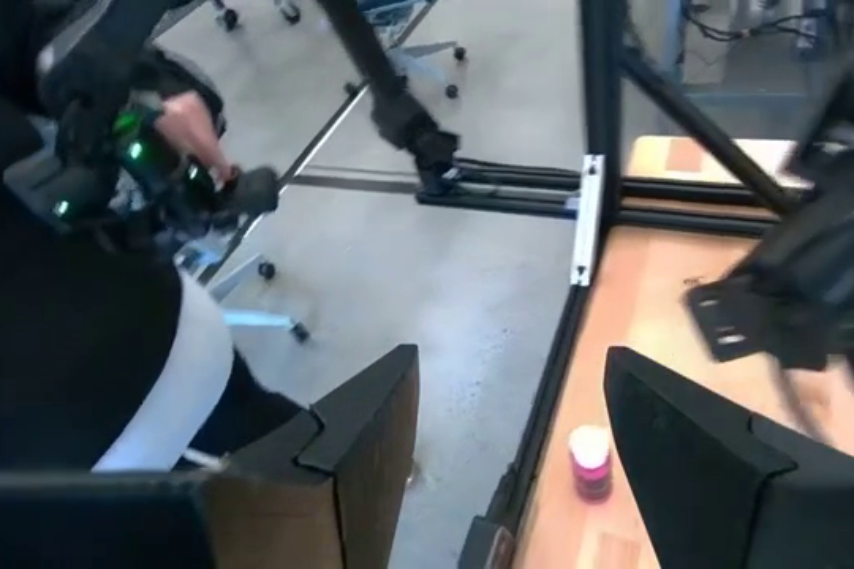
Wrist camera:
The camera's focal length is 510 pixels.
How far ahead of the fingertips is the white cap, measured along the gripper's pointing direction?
Roughly 23.0 cm.
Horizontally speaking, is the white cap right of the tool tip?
Yes.
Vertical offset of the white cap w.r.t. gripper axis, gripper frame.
Down by 19.5 cm.
